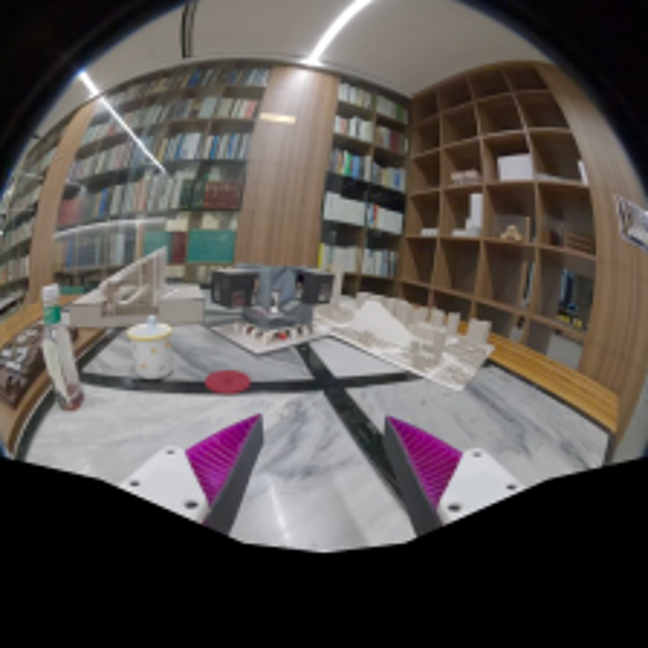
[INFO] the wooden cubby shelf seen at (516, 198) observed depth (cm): 143.9
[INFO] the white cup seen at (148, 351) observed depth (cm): 37.9
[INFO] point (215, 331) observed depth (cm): 71.4
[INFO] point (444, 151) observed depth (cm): 182.7
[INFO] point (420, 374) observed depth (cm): 58.2
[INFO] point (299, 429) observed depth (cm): 35.4
